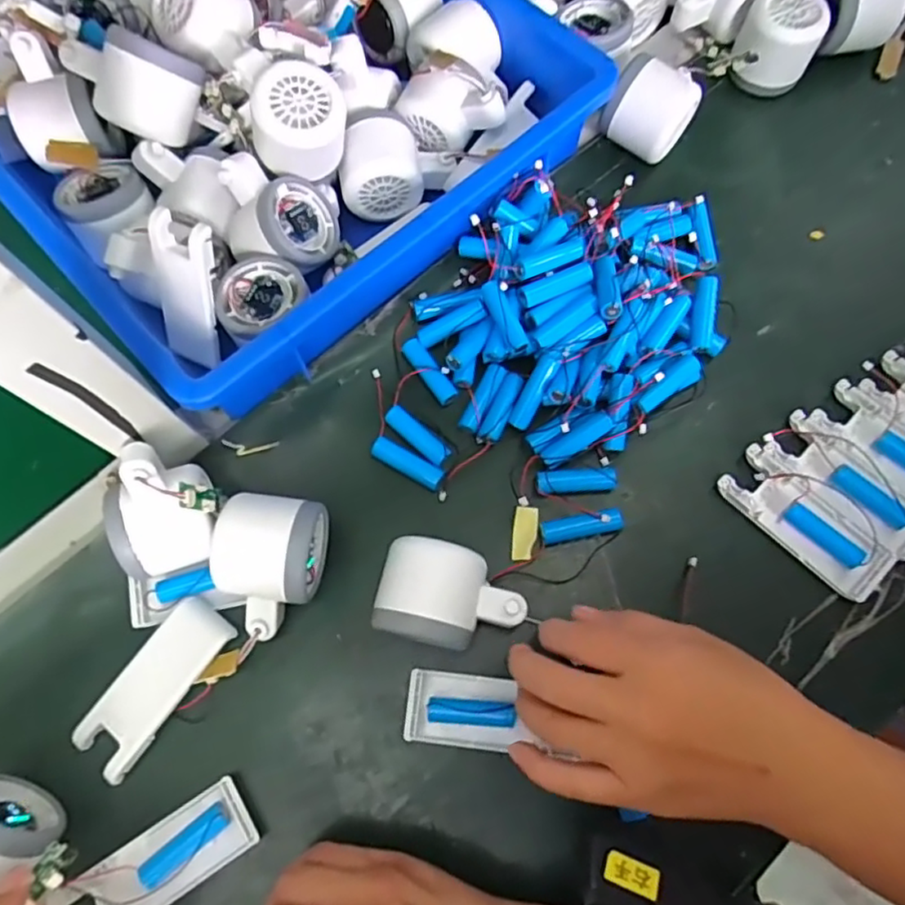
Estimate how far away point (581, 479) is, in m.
0.406
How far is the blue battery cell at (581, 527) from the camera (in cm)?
39.9
